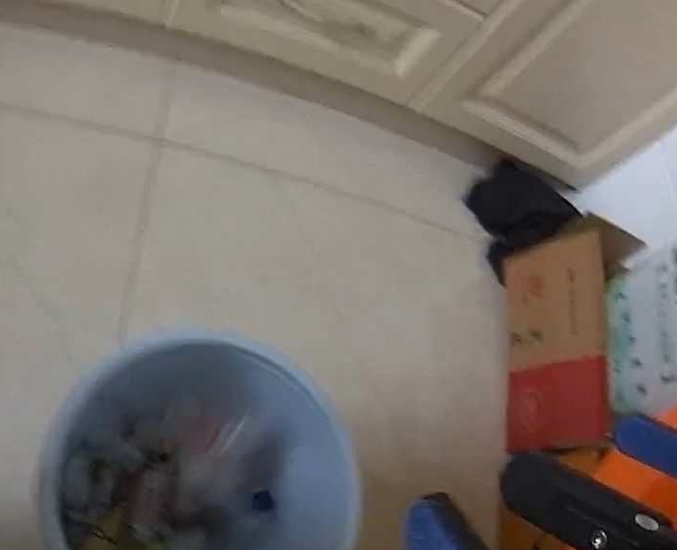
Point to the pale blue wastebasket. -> (201, 490)
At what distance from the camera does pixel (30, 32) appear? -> approximately 738 millimetres
